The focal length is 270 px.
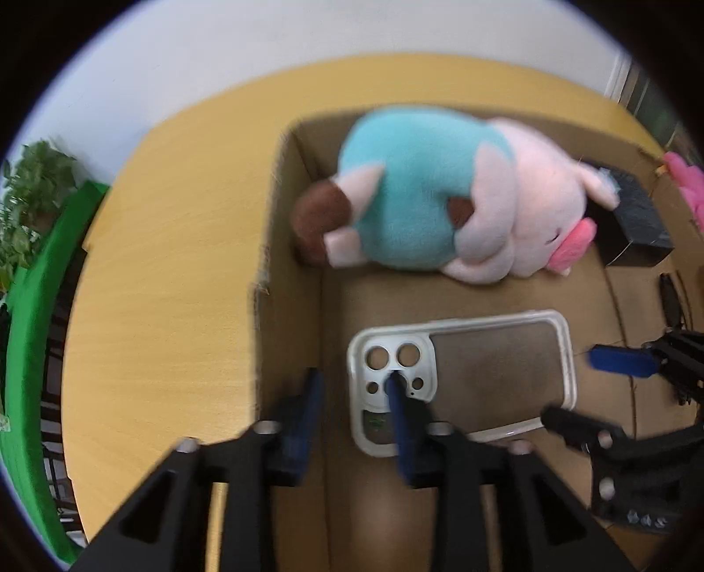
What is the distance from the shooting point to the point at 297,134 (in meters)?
0.153

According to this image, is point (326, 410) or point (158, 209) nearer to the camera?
point (326, 410)

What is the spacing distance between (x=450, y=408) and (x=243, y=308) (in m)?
0.162

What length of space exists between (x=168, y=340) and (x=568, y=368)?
31.6 centimetres

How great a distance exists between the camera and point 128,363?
0.197 meters

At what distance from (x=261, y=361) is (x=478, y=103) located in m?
0.406

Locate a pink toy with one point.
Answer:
[687, 181]

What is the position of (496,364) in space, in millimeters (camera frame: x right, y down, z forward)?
(89, 38, 149)

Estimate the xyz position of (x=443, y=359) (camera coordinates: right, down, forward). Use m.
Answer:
(0.055, 0.034, 0.155)

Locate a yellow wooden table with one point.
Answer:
(167, 264)

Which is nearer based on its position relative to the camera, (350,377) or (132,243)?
(350,377)

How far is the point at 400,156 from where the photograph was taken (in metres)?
0.113

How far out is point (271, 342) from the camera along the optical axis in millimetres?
106

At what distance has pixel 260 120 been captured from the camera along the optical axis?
310 mm

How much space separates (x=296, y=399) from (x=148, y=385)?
189 mm

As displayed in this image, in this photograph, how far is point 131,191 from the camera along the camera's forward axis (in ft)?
1.043

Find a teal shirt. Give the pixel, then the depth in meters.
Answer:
[440, 207], 0.126 meters

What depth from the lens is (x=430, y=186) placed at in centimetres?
11.9

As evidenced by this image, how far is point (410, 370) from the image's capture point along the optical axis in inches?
6.01

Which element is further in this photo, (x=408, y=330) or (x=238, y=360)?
(x=238, y=360)

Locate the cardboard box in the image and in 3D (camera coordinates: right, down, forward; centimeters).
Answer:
[286, 247], at (-3.3, -2.9, 13.3)
